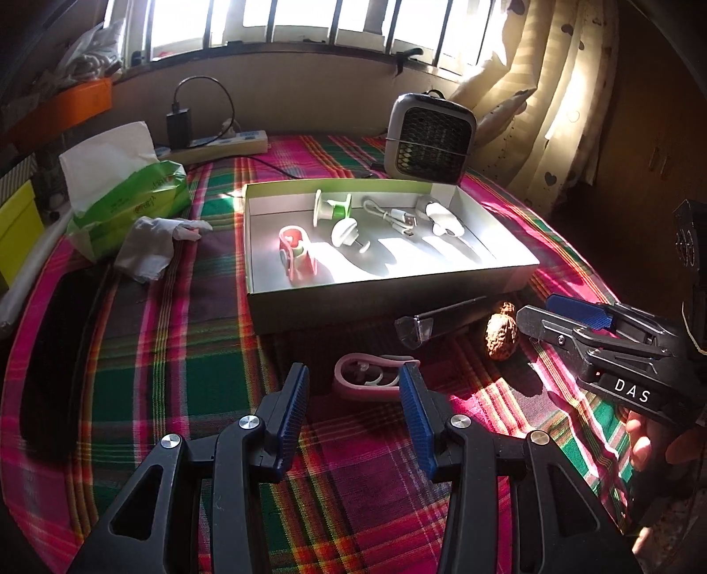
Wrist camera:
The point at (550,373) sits 16.9 centimeters from the camera.
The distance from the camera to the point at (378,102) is 52.9 centimeters.
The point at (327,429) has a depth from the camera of 12.9 centimeters.
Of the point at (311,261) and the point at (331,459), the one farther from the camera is the point at (311,261).
